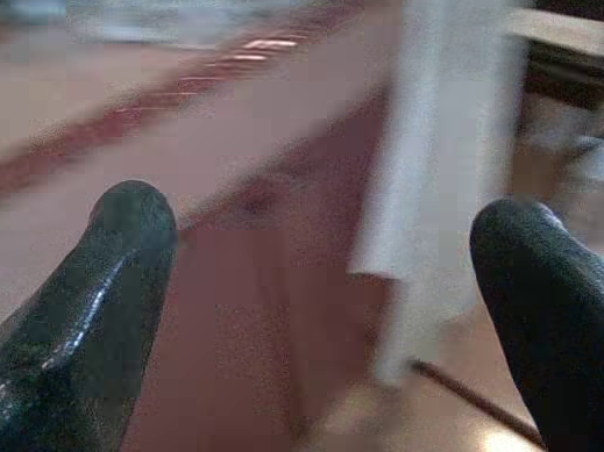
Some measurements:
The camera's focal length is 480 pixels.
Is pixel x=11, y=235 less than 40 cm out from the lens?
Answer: yep
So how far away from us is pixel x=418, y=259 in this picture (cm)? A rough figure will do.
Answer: 58 cm
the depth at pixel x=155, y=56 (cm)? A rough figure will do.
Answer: 28 cm
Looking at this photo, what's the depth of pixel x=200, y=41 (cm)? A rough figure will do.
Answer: 28 cm
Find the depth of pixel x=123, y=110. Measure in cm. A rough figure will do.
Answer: 24 cm
